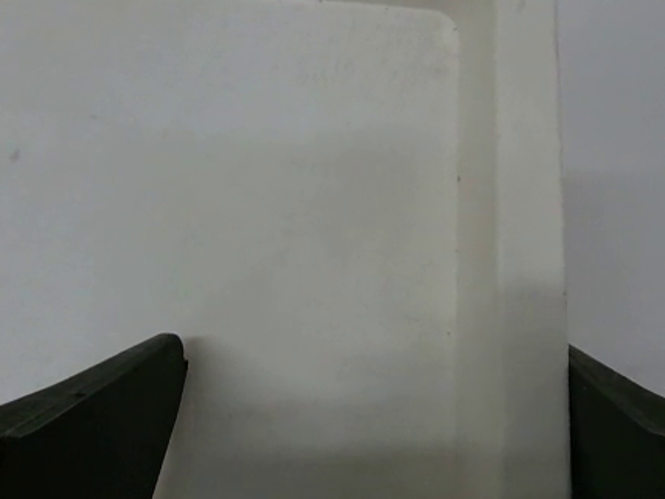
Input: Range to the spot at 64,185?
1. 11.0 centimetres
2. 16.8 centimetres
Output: 2
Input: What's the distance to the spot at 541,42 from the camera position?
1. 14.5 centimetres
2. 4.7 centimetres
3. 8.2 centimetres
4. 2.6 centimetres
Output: 1
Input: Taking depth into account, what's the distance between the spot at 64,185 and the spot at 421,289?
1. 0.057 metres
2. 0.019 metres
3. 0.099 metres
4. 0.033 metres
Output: 3
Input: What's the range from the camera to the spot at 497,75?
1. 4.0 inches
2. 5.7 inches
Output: 2
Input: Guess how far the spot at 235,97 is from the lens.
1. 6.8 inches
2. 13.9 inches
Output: 1
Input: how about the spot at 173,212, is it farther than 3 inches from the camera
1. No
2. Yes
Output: 2
